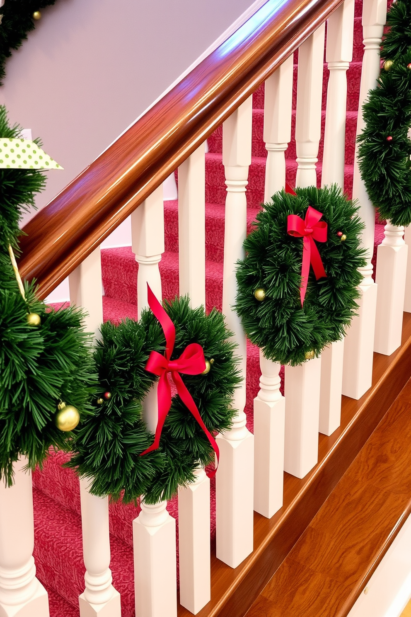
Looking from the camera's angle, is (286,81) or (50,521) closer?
(286,81)

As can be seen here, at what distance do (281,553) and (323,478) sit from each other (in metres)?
0.20

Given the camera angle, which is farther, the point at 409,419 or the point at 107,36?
the point at 107,36

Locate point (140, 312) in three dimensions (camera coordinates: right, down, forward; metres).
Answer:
(-0.10, 0.01, 0.93)

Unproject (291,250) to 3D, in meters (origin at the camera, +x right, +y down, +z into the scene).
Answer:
(0.16, -0.10, 1.07)

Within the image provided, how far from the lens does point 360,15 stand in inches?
99.3

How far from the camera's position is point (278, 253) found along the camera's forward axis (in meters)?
1.05

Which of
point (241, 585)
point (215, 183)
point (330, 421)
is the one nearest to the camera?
point (241, 585)

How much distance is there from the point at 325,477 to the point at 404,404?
15.3 inches

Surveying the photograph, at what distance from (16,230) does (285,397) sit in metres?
0.80

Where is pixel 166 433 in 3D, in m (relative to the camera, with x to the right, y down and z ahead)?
(-0.06, 0.20, 0.94)

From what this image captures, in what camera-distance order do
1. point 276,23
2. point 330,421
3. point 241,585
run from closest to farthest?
1. point 276,23
2. point 241,585
3. point 330,421

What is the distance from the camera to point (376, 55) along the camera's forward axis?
1.32 m

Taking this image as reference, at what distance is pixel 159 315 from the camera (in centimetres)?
87

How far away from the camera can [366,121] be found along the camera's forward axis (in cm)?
129

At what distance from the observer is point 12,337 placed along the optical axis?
2.03ft

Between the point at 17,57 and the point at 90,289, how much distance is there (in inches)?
78.1

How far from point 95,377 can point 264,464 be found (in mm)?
660

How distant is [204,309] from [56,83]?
1847 millimetres

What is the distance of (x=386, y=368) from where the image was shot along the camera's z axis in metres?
1.60

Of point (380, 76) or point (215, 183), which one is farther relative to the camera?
point (215, 183)

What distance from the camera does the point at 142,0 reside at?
8.03 feet

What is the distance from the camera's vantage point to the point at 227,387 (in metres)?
0.96
